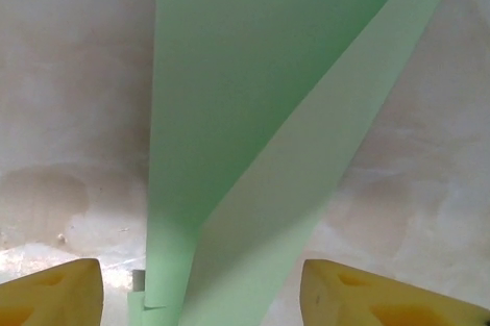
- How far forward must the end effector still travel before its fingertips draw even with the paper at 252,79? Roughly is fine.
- Roughly 3 cm.
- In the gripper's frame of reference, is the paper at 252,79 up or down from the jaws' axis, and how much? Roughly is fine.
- 4 cm up.
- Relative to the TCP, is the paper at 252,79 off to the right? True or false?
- True.
